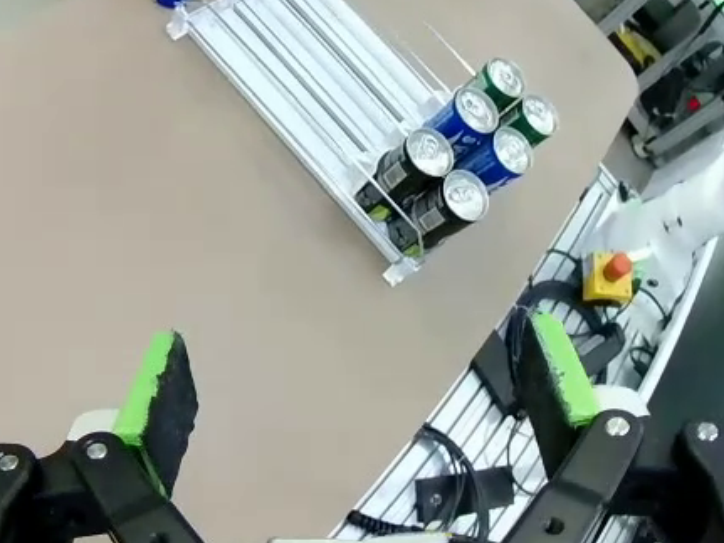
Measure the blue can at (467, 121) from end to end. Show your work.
Physical size: about 5.4 cm
Opposite edges: (448, 102), (486, 140)
Size in the image = sqrt((486 - 448)^2 + (140 - 102)^2) = 54 px
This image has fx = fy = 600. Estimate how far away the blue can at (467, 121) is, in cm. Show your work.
Depth = focal length * physical size / size in the image = 600 * 5.4 / 54 = 60.0 cm
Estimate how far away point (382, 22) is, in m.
0.800
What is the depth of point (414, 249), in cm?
63.0
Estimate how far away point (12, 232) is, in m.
0.510
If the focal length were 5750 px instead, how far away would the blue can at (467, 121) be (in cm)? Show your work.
Depth = focal length * physical size / size in the image = 5750 * 5.4 / 54 = 575.0 cm
